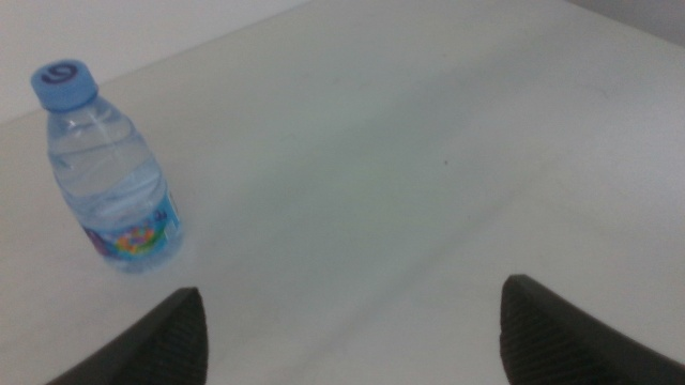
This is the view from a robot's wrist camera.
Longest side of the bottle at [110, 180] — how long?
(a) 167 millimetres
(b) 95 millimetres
a
